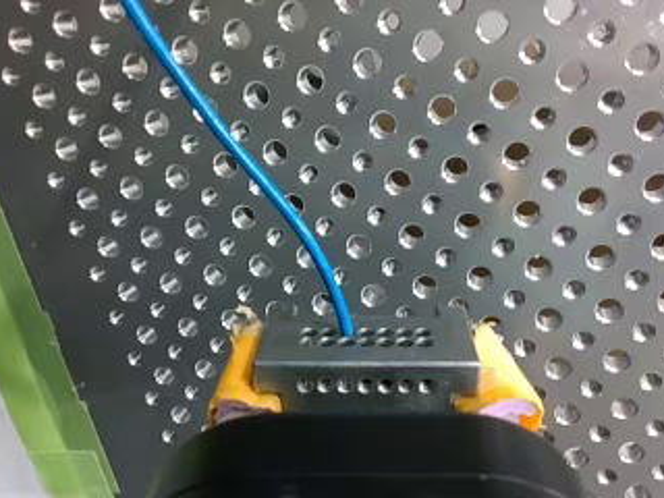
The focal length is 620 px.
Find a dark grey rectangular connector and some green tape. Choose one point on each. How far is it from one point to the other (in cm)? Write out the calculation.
Dark grey rectangular connector: pixel (397, 368), depth ≈ 11.9 cm
Green tape: pixel (11, 326), depth ≈ 27.7 cm
Gap in the image plane ≈ 16.0 cm
Depth gap = 27.7 − 11.9 = 15.8 cm
Total distance = √(gap in the image plane² + depth gap²) = √(16.0² + 15.8²) = 22.5 cm
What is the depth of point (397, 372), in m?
0.120
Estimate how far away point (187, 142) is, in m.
0.227
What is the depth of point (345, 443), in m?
0.088
